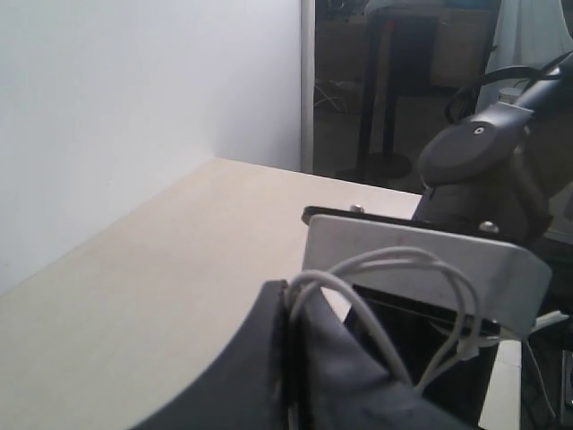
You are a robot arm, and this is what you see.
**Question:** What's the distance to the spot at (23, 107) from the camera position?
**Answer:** about 63.0 centimeters

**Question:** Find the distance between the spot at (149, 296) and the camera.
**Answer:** about 65.5 centimeters

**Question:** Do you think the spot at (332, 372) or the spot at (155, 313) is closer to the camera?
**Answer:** the spot at (332, 372)

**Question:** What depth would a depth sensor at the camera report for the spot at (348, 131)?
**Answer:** about 325.5 centimeters

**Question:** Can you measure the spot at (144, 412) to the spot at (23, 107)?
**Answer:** about 44.4 centimeters

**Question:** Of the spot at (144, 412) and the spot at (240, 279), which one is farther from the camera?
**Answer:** the spot at (240, 279)

